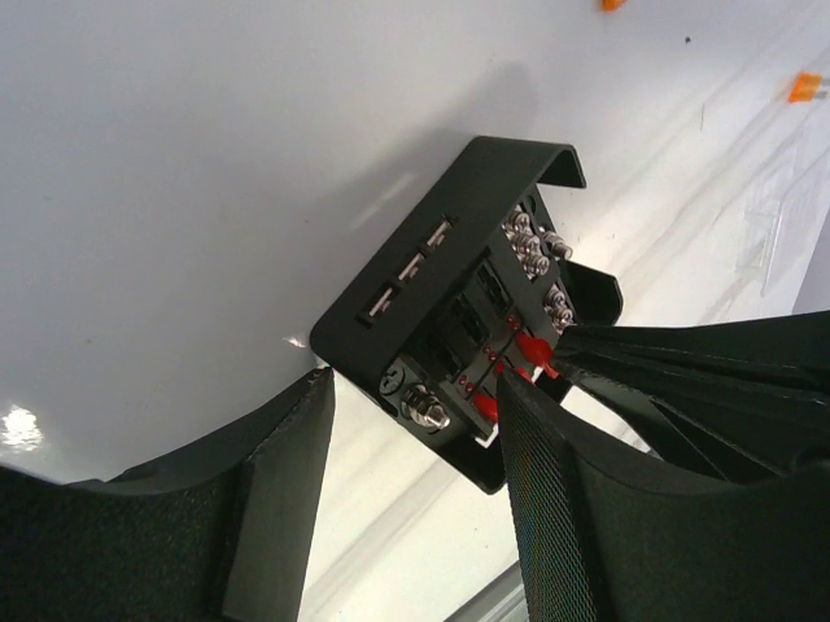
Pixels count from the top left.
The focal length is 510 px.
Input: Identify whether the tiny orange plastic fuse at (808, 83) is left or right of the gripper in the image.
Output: right
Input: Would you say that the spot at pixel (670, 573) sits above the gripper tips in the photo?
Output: no
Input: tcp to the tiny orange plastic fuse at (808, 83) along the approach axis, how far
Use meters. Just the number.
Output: 0.251
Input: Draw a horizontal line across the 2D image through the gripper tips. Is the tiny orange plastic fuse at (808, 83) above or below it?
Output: above
